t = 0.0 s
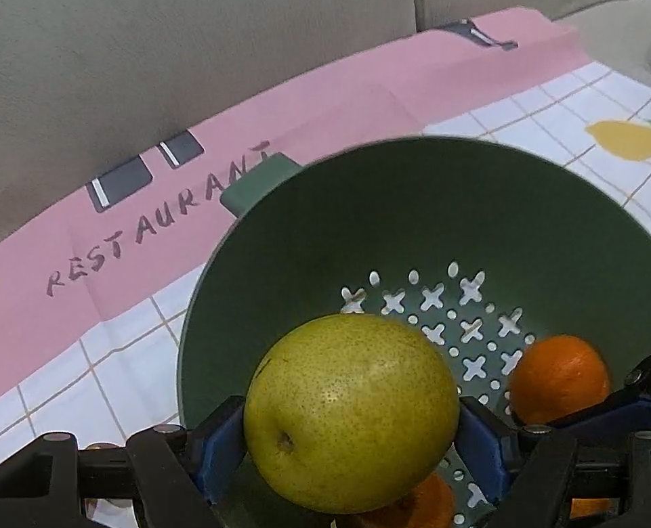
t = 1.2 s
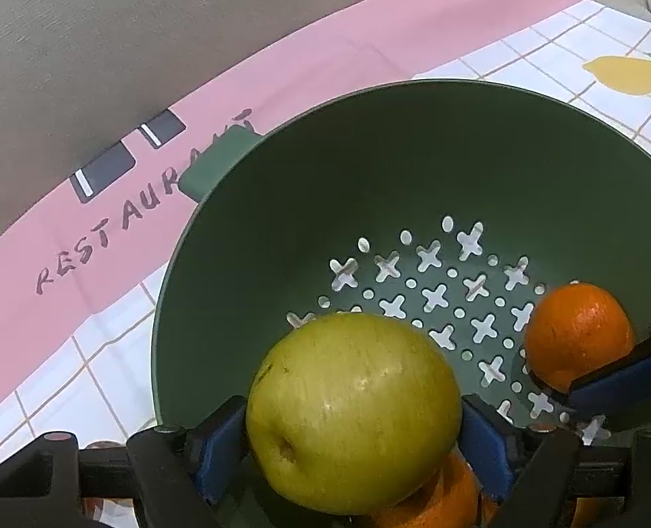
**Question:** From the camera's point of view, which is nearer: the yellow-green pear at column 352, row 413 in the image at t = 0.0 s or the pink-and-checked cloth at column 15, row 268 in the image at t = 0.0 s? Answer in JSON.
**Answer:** {"result": "yellow-green pear"}

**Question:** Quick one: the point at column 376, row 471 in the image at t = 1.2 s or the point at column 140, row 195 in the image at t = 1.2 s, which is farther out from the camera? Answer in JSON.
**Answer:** {"result": "point at column 140, row 195 in the image at t = 1.2 s"}

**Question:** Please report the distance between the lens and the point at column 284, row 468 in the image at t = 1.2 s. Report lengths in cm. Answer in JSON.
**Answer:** {"result_cm": 12.0}

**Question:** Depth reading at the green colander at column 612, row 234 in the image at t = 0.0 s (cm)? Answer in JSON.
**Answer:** {"result_cm": 19.4}

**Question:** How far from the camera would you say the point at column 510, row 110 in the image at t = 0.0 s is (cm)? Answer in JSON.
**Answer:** {"result_cm": 34.7}

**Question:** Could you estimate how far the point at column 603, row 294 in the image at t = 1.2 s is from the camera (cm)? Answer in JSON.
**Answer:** {"result_cm": 17.8}

